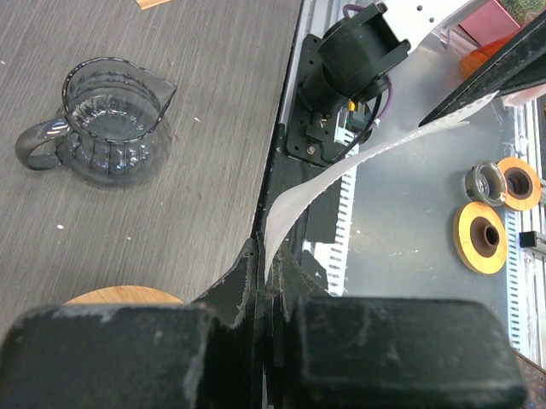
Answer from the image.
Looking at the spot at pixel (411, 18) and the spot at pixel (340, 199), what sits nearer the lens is the spot at pixel (411, 18).
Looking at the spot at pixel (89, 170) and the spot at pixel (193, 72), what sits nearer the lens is the spot at pixel (89, 170).
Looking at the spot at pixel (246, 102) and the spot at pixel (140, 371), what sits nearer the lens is the spot at pixel (140, 371).
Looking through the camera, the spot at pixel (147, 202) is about 35.5 cm away.
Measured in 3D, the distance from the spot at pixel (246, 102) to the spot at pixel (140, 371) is 43.0 cm.
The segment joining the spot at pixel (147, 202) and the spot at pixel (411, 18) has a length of 33.7 cm.
